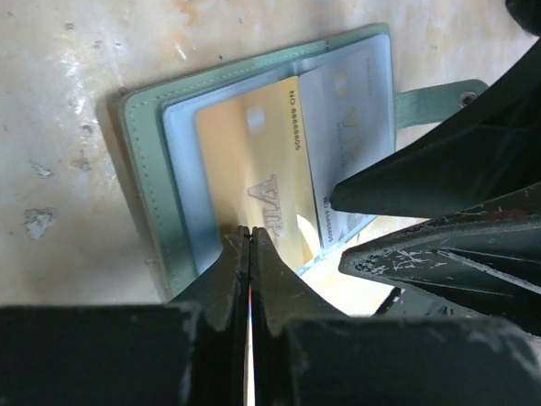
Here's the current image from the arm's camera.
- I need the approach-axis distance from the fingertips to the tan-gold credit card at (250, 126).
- roughly 0.029 m
